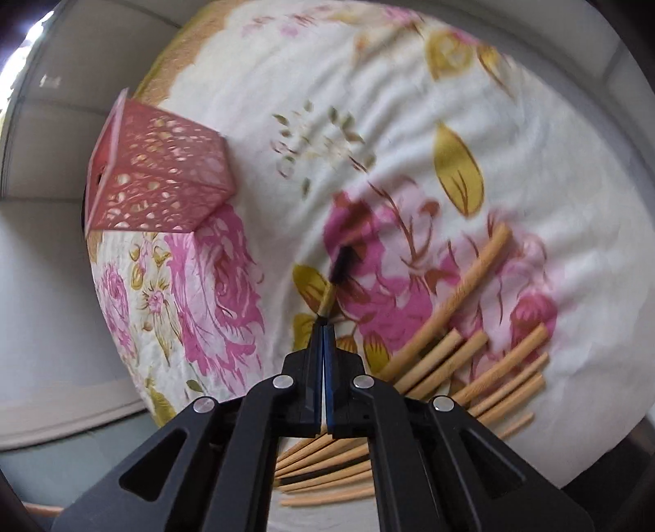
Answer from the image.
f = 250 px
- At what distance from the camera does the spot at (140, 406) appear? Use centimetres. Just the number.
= 35.3
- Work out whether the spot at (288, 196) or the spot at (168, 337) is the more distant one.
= spot at (168, 337)
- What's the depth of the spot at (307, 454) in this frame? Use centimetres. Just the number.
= 14.2
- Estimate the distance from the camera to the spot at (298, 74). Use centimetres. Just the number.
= 13.8
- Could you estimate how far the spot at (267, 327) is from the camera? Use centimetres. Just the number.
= 15.4
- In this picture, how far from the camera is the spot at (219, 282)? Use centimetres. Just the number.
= 17.3
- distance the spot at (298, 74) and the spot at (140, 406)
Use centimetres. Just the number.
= 58.2
